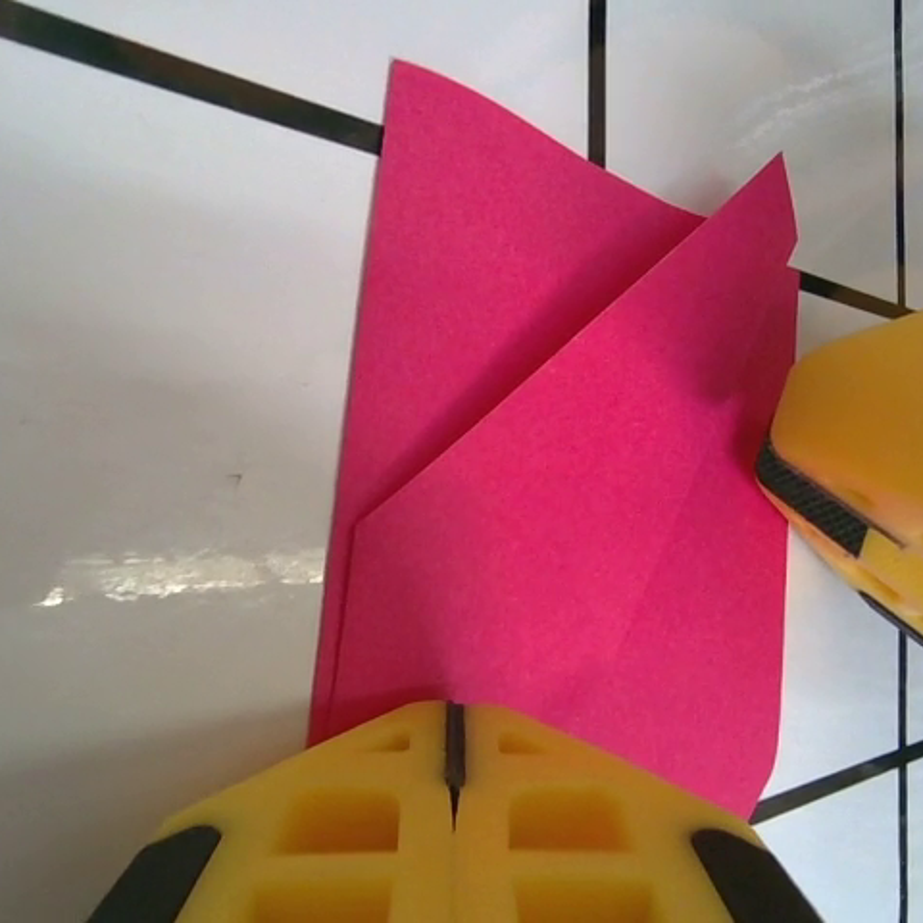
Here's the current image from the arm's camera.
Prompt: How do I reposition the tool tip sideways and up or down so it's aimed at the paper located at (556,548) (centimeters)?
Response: right 1.4 cm / up 1.3 cm

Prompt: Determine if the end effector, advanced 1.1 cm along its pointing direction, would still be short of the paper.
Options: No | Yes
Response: Yes

